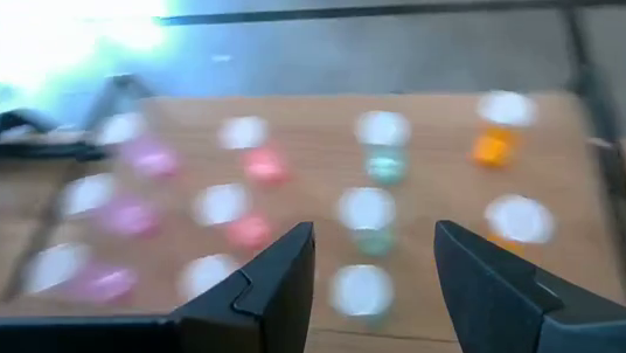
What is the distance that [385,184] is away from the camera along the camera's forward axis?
28.8cm

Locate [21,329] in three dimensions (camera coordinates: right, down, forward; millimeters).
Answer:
(-26, 14, 37)

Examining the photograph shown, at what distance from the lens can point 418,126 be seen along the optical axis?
30.4 centimetres

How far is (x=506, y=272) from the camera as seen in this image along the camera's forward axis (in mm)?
71

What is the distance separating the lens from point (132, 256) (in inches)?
11.80

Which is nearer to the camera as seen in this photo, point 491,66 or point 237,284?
point 237,284

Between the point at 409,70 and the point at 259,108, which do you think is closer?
the point at 259,108

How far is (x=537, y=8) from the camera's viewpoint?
168.7 cm

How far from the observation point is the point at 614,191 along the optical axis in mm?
241

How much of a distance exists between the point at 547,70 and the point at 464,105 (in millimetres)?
1526

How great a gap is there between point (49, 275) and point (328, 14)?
6.115 feet

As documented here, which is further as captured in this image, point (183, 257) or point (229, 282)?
point (183, 257)

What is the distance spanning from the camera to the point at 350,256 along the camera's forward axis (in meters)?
0.267

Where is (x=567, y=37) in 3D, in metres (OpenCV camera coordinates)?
(1.126, -0.614, 1.571)

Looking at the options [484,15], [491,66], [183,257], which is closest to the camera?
[183,257]

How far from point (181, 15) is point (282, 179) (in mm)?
2059

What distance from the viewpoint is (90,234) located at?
1.035ft

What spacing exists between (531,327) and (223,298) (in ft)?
0.168

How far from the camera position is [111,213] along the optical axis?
0.321m

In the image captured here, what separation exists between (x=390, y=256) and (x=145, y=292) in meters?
0.178

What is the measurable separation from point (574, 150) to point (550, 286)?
259mm

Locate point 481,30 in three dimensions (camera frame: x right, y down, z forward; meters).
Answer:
(0.778, -0.671, 1.672)

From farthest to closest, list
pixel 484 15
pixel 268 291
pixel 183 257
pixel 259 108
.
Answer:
pixel 484 15 → pixel 259 108 → pixel 183 257 → pixel 268 291
